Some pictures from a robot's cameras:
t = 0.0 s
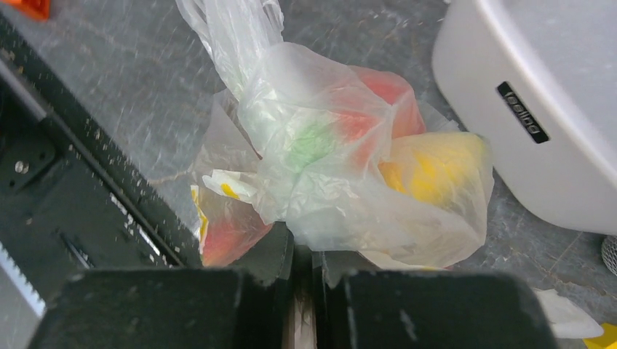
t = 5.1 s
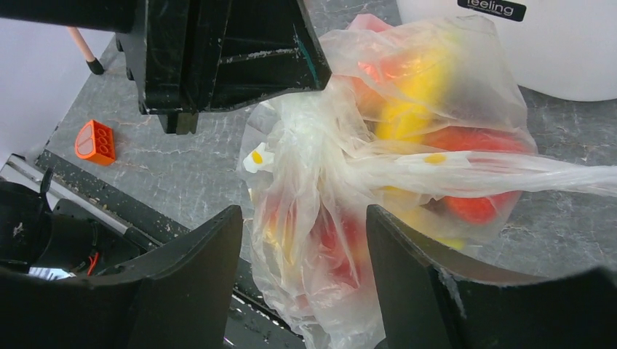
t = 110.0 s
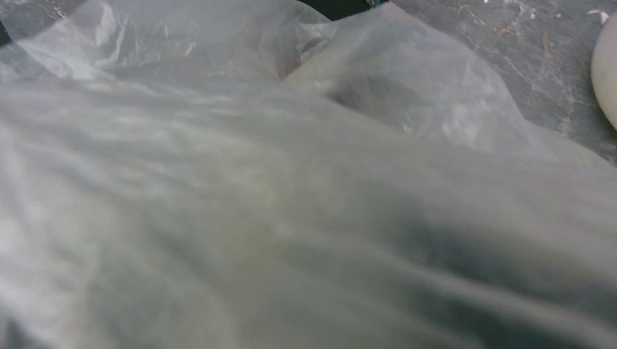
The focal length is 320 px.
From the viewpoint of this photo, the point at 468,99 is 18.6 cm away.
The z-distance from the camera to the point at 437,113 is 18.3 cm.
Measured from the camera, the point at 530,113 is 18.9 cm away.
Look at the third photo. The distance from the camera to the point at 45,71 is 21.8 cm.
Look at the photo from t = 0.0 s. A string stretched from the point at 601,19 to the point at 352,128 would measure 34.7 cm.
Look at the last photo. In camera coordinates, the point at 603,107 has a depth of 17.5 cm.
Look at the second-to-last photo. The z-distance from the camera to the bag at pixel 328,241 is 17.7 cm.
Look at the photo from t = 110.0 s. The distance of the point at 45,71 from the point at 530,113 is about 32.2 cm.
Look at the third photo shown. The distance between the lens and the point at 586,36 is 19.9 cm.
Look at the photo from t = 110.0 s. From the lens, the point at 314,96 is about 18.8 cm away.
